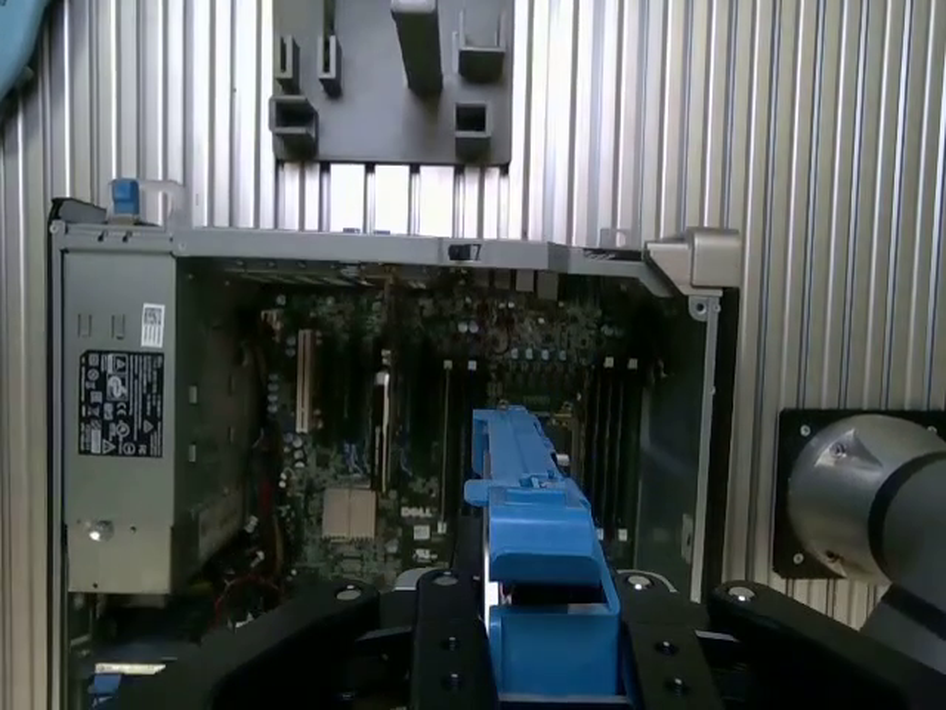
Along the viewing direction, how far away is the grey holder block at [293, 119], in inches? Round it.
19 in.
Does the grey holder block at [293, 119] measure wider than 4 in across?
No.
